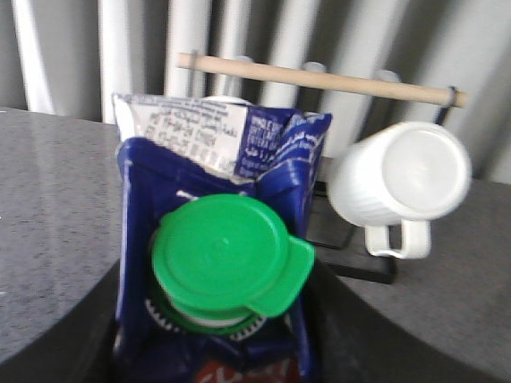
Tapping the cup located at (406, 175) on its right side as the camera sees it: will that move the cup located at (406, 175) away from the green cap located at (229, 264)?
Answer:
no
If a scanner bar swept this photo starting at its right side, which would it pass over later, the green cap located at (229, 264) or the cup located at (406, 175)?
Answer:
the green cap
